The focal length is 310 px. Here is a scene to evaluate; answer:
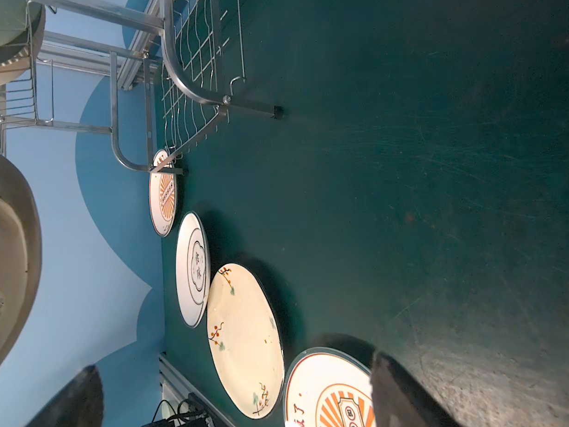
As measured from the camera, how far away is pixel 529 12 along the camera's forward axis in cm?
22.1

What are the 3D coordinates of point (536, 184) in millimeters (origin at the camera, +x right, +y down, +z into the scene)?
(151, -17, 222)

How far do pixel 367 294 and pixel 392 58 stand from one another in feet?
0.65

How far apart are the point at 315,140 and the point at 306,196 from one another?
0.195 feet

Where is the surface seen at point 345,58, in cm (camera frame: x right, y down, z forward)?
(5.8, -14.6, 32.2)

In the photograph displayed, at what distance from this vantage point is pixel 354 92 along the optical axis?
1.028 ft

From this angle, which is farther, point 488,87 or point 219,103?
point 219,103

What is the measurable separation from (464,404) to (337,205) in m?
0.17

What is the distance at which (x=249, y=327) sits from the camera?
456mm

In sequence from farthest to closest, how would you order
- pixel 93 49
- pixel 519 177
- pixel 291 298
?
pixel 93 49 > pixel 291 298 > pixel 519 177

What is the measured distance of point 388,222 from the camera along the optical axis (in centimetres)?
28.9

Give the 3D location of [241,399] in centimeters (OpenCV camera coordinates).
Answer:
(-6.7, 25.5, 46.2)

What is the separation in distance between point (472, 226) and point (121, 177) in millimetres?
780

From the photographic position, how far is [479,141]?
0.795 feet

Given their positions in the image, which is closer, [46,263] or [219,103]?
[219,103]

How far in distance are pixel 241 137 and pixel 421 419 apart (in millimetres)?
436

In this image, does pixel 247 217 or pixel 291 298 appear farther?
pixel 247 217

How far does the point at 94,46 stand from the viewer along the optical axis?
54.1 cm

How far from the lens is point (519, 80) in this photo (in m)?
0.23

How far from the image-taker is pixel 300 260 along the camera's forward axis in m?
0.38

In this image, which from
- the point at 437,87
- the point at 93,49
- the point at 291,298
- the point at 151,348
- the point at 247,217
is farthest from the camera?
the point at 151,348

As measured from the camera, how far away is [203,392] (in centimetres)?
60.3

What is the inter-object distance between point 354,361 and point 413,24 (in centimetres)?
27.6
